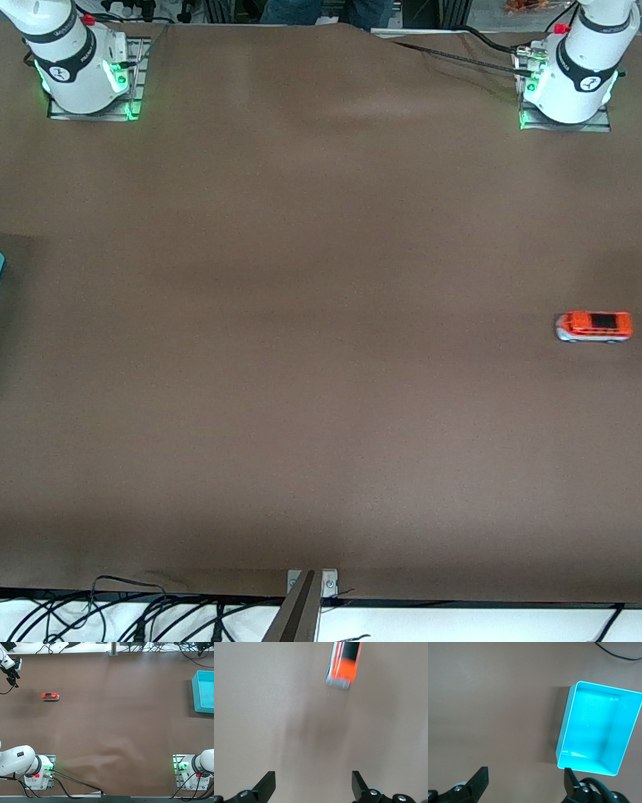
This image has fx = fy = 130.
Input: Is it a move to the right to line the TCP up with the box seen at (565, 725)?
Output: yes
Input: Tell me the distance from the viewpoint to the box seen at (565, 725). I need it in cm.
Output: Estimated at 47.7 centimeters.
